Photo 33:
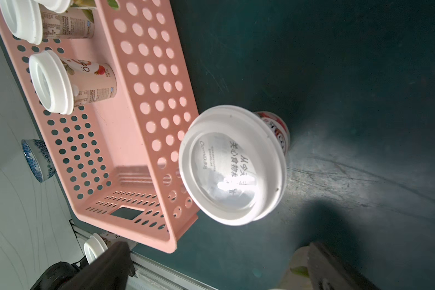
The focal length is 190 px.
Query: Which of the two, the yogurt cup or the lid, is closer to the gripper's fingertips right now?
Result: The yogurt cup.
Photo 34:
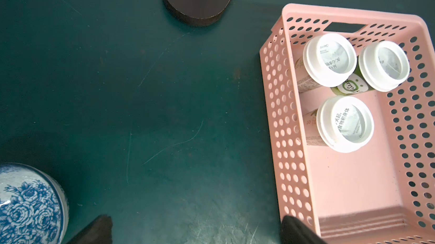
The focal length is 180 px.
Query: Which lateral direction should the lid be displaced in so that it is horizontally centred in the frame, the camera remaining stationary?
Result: Left.
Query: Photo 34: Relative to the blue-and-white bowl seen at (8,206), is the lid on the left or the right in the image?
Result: Right.
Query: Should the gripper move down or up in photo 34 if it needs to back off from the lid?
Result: Down.
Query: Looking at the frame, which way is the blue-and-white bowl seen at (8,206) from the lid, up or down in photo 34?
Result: Down.
